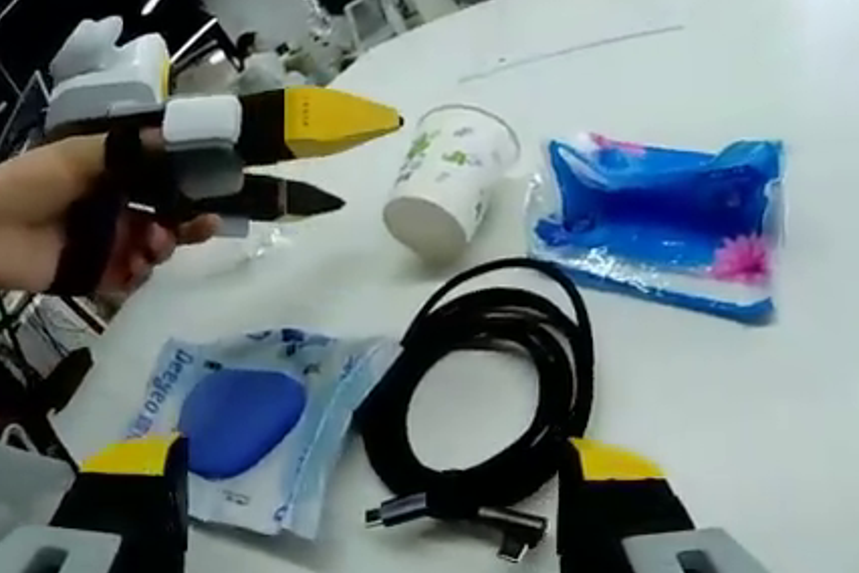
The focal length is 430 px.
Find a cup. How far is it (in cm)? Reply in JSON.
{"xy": [442, 182], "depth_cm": 22.7}
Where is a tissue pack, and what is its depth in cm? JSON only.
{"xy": [660, 220], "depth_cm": 16.9}
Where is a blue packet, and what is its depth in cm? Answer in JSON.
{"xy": [238, 424], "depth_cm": 21.6}
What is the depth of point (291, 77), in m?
2.852
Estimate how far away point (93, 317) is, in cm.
143.1
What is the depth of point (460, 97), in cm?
45.6
